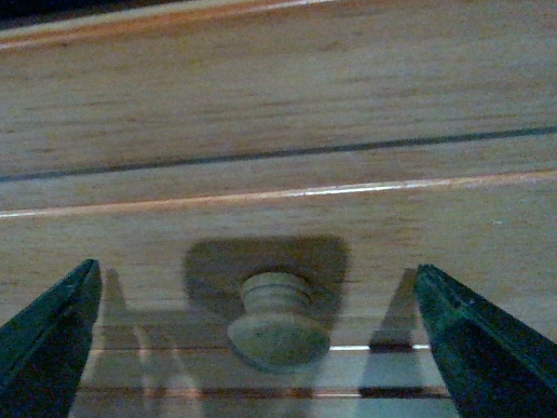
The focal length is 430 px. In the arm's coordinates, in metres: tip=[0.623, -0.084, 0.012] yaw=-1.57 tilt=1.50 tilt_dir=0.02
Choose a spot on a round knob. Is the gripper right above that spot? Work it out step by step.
Round knob: pixel (277, 320)
Where the gripper would land: (255, 278)
Offset right in the picture ≈ 0.004 m
Offset up in the picture ≈ -0.009 m
Picture right, in the arm's axes = (cos(yaw), sin(yaw)) = (cos(-1.57), sin(-1.57)) = (0.001, -1.000)
Picture up, in the arm's axes = (-sin(yaw), cos(yaw)) = (1.000, 0.001)
Move = offset right · picture right + offset up · picture up = 0.004 · (0.001, -1.000) + (-0.009) · (1.000, 0.001) = (-0.009, -0.004) m
Target = tip + move = (0.623, -0.084) + (-0.009, -0.004) = (0.614, -0.088) m
Length of the move = √((-0.009)² + (-0.004)²) = 0.010 m
Lined up (within 0.02 m)? 0.010 < 0.02, so yes
